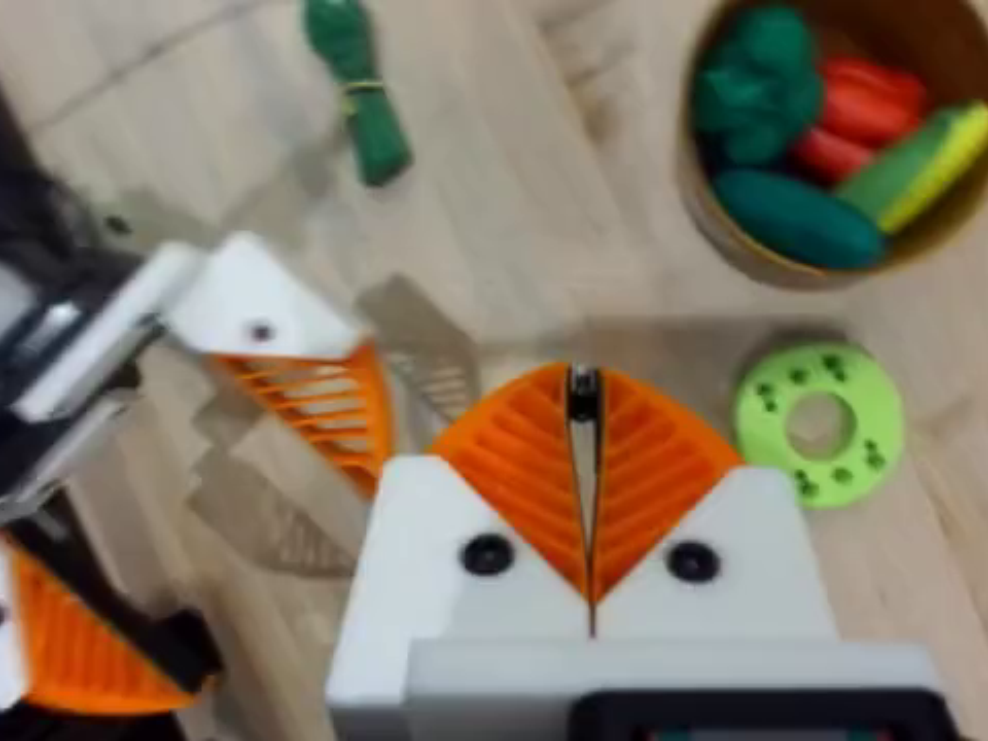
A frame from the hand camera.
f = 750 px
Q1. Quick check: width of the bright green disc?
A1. around 8.8 centimeters

